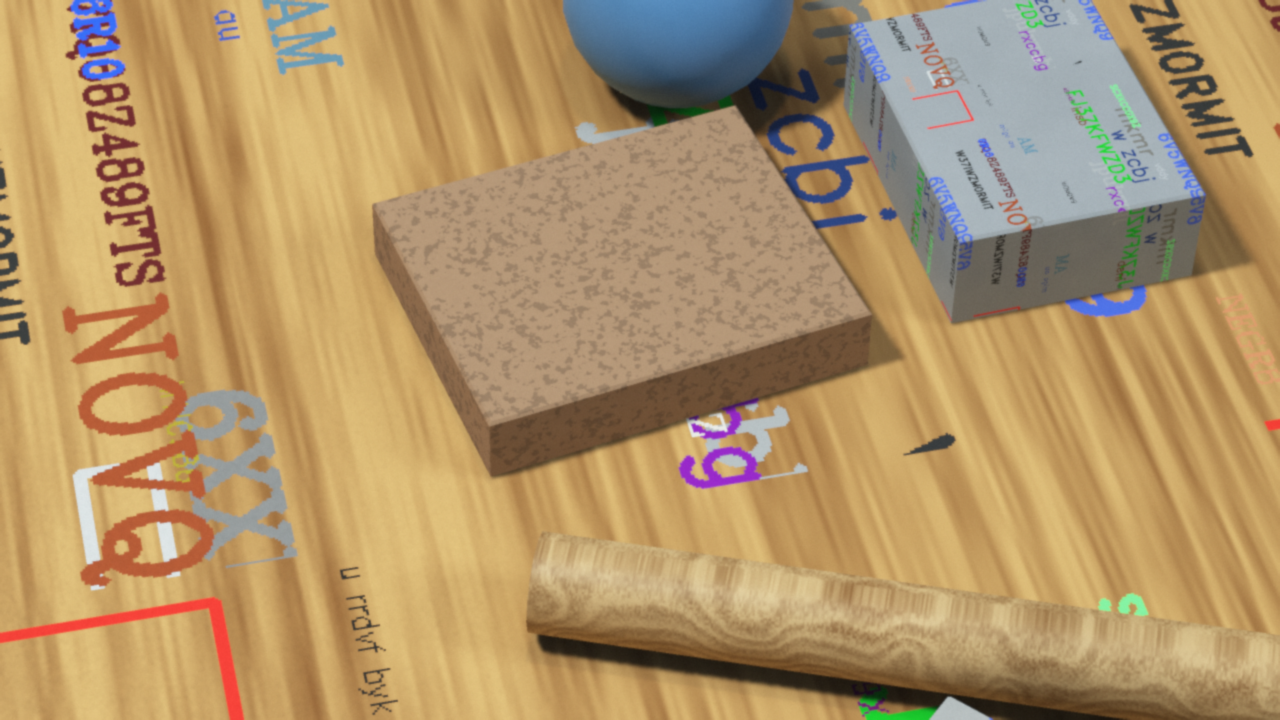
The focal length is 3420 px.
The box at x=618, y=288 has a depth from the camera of 877 millimeters.
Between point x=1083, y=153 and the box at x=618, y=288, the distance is 129 millimeters.
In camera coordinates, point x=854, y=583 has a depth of 802 millimeters.
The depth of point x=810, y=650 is 798 millimeters.
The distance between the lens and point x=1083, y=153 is 899 millimeters.
